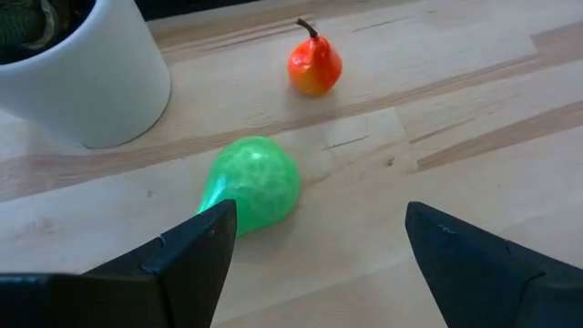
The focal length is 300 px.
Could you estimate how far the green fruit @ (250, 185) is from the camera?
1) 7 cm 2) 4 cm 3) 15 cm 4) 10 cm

3) 15 cm

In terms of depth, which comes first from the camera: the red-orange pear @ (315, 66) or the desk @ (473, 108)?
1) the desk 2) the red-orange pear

2) the red-orange pear

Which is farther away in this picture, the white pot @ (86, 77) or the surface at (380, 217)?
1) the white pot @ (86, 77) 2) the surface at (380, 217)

2) the surface at (380, 217)

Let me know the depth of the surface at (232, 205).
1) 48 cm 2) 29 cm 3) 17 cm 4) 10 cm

4) 10 cm

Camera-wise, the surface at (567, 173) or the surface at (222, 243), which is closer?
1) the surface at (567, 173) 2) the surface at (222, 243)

2) the surface at (222, 243)

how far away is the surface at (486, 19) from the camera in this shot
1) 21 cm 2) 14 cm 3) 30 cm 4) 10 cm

1) 21 cm

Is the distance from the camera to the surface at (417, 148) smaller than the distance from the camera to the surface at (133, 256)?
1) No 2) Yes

1) No

